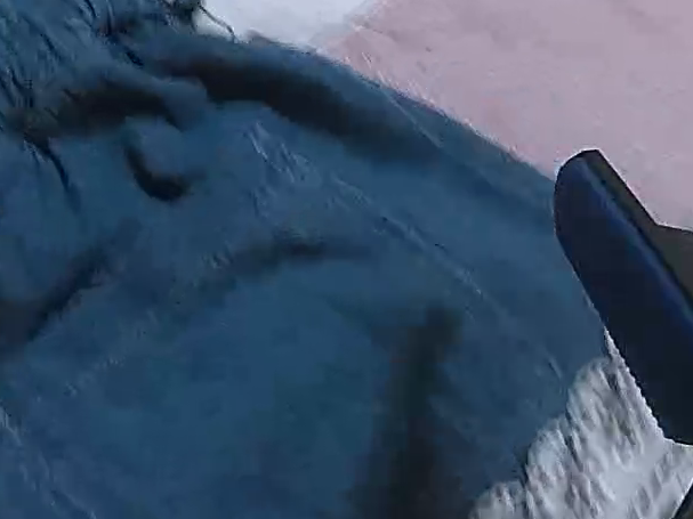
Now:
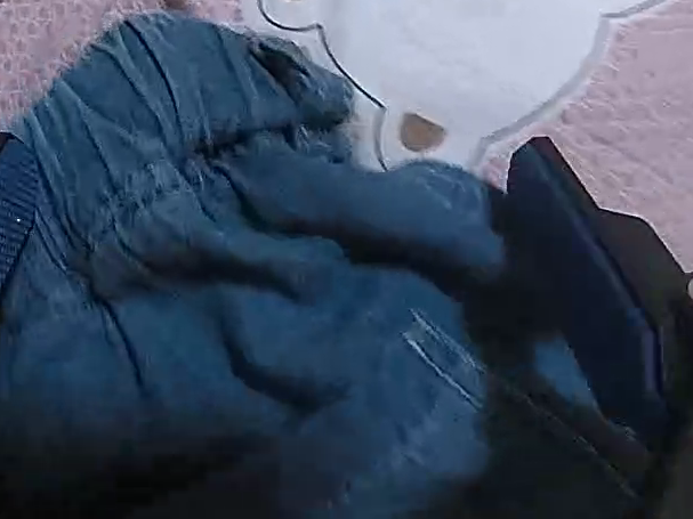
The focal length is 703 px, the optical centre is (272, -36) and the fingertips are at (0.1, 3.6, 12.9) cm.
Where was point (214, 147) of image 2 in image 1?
[115, 28]
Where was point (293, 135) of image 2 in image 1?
[167, 19]
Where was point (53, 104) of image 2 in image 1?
out of view
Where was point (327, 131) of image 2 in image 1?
[184, 18]
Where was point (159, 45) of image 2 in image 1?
out of view
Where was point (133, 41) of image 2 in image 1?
out of view
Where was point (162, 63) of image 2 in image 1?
out of view
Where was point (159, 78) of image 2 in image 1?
out of view
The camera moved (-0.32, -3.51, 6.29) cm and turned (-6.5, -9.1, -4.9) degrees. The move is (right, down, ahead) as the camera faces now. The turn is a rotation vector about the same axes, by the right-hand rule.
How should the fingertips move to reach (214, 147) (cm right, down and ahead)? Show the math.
Same point in image 1: (115, 28)
Lens distortion: small
With the camera's turn undone = (115, 28) rotated by (6.5, 9.1, 4.9) degrees = (228, -61)
Disparity in y = -61 - 147 = -208 px
Pixels from centre = -61 - (-36) = -25 px
Depth = (focal length · move down - pixels from centre · move ahead) / disparity = (703 · (-3.51) - (-25) · 6.29) / (-208) = (-2467.53 - (-157.25)) / (-208) = -2310.28 / (-208) = 11.1 cm
Right of the camera = (x - centre x) · depth / focal length = (214 - 272) · 11.1 / 703 = -0.9 cm
Down from the camera = (y - centre y) · depth / focal length = (147 - (-36)) · 11.1 / 703 = 2.9 cm
From the fingertips = (right, down, depth) - fingertips = (-0.9, 2.9, 11.1) - (0.1, 3.6, 12.9) = (-1.0, -0.7, -1.8) cm
Would closing now pinch that exact spot? maybe
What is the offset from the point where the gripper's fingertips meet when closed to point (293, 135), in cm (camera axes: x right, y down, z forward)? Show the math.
Same point in image 1: (167, 19)
Lens distortion: small
With the camera's turn undone = (167, 19) rotated by (6.5, 9.1, 4.9) degrees = (279, -65)
Disparity in y = -65 - 135 = -200 px
Pixels from centre = -65 - (-36) = -29 px
Depth = (focal length · move down - pixels from centre · move ahead) / disparity = (703 · (-3.51) - (-29) · 6.29) / (-200) = (-2467.53 - (-182.41)) / (-200) = -2285.12 / (-200) = 11.4 cm
Right of the camera = (x - centre x) · depth / focal length = (293 - 272) · 11.4 / 703 = 0.3 cm
Down from the camera = (y - centre y) · depth / focal length = (135 - (-36)) · 11.4 / 703 = 2.8 cm
From the fingertips = (right, down, depth) - fingertips = (0.3, 2.8, 11.4) - (0.1, 3.6, 12.9) = (0.2, -0.8, -1.5) cm
Would closing now pinch that exact spot? maybe
